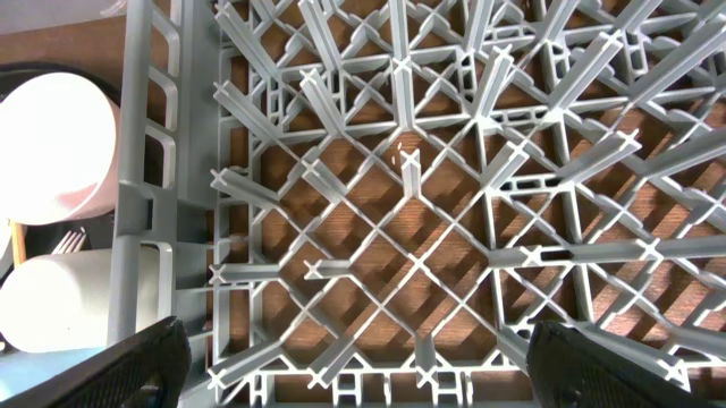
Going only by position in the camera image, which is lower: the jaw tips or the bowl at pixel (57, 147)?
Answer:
The jaw tips.
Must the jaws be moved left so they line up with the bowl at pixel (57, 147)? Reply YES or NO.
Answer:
YES.
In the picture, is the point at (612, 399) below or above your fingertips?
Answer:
Below.
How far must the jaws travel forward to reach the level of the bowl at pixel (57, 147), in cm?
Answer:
Roughly 23.9 cm.
